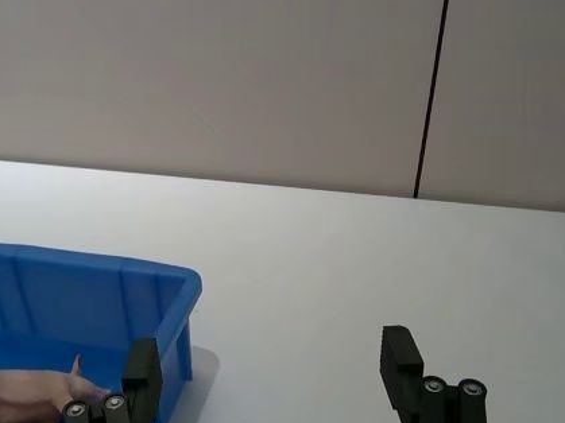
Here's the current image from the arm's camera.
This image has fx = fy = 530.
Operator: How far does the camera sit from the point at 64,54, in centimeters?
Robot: Roughly 55.3 cm.
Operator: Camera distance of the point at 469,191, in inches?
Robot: Roughly 22.3 in.
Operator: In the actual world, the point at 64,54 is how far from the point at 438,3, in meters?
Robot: Roughly 0.380 m.
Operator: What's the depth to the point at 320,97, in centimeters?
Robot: Roughly 53.9 cm.
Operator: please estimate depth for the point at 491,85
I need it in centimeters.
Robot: Roughly 50.8 cm.
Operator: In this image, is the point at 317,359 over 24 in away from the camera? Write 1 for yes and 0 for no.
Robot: 0
